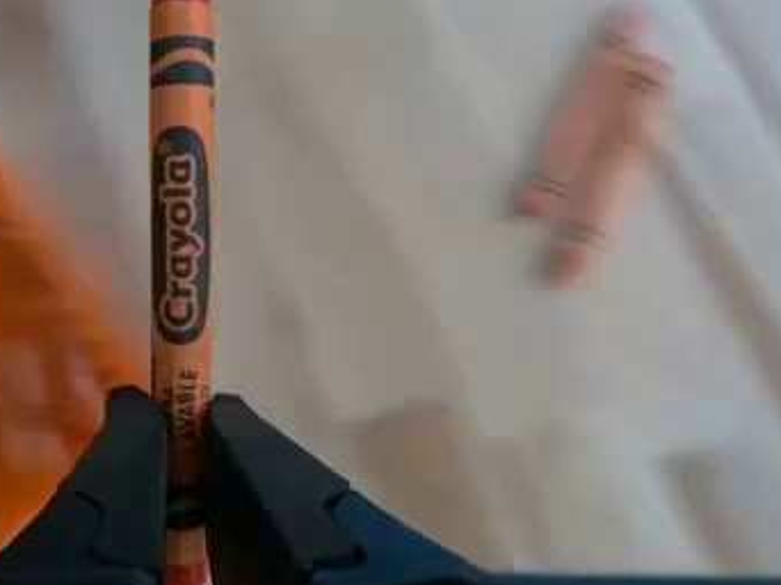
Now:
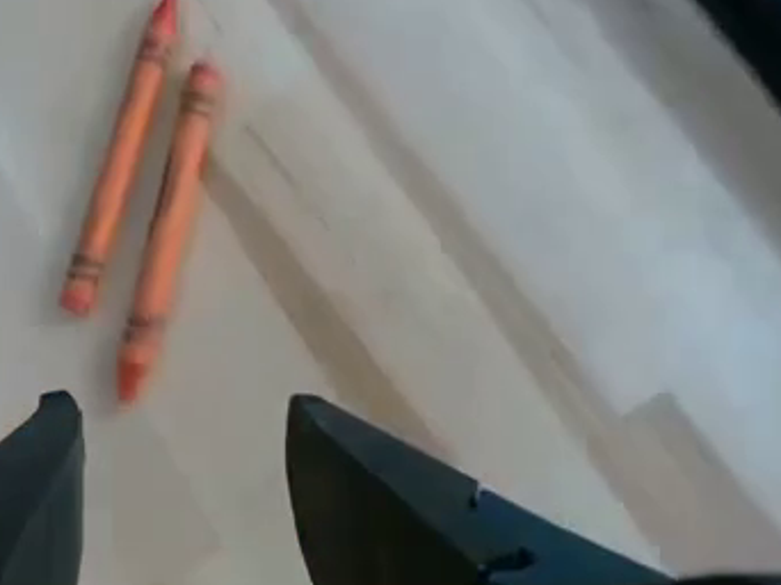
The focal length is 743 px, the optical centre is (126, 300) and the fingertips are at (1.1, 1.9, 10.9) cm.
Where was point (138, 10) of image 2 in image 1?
[596, 5]
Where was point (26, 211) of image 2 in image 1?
[487, 125]
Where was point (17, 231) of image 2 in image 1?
[478, 144]
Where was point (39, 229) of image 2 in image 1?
[505, 152]
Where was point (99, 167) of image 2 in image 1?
[556, 113]
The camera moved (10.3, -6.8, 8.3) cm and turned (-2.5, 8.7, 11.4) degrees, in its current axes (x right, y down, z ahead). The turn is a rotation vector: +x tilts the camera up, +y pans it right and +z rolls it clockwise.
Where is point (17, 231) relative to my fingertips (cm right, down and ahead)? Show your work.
Same point in image 1: (478, 144)
Lens distortion: small
Corrected for the turn = (478, 144) rotated by (2.5, -8.7, -11.4) degrees = (314, 66)
Disparity in x = 314 - 17 = 297 px
Pixels from centre = 314 - 126 = 188 px
Depth = (focal length * move right - pixels from centre * move ahead) / disparity = (743 * 10.3 - 188 * 8.3) / 297 = (7652.9 - 1560.4) / 297 = 6092.5 / 297 = 20.5 cm
Right of the camera = (x - centre x) * depth / focal length = (17 - 126) * 20.5 / 743 = -3.0 cm
Down from the camera = (y - centre y) * depth / focal length = (231 - 300) * 20.5 / 743 = -1.9 cm
From the fingertips = (right, down, depth) - fingertips = (-3.0, -1.9, 20.5) - (1.1, 1.9, 10.9) = (-4.1, -3.8, 9.6) cm
Between the fingers? no
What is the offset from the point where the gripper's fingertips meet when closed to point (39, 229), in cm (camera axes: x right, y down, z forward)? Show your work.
Same point in image 1: (505, 152)
Lens distortion: small
Corrected for the turn = (505, 152) rotated by (2.5, -8.7, -11.4) degrees = (339, 70)
Disparity in x = 339 - 39 = 300 px
Pixels from centre = 339 - 126 = 213 px
Depth = (focal length * move right - pixels from centre * move ahead) / disparity = (743 * 10.3 - 213 * 8.3) / 300 = (7652.9 - 1767.9) / 300 = 5885 / 300 = 19.6 cm
Right of the camera = (x - centre x) * depth / focal length = (39 - 126) * 19.6 / 743 = -2.3 cm
Down from the camera = (y - centre y) * depth / focal length = (229 - 300) * 19.6 / 743 = -1.9 cm
From the fingertips = (right, down, depth) - fingertips = (-2.3, -1.9, 19.6) - (1.1, 1.9, 10.9) = (-3.4, -3.8, 8.7) cm
Between the fingers? no
